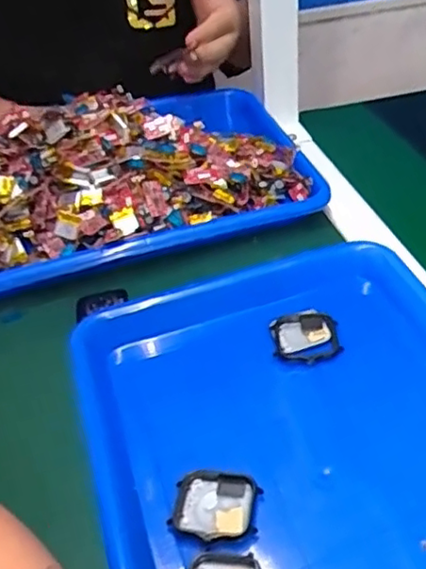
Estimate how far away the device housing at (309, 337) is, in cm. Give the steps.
Edges: (271, 336), (338, 337)
True span ≈ 4.8 cm
Span in pixels = √((338 − 271)² + (337 − 336)²) = 67 px
Focal length ≈ 620 px
Depth = focal length × true span / span in pixels = 620 × 4.8 / 67 = 44.4 cm
